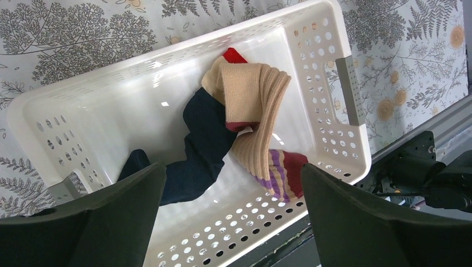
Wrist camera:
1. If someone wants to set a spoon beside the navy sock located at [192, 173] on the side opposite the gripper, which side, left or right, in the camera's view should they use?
left
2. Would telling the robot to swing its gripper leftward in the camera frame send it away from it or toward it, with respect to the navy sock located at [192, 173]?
toward it
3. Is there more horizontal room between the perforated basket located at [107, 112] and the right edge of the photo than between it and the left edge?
yes
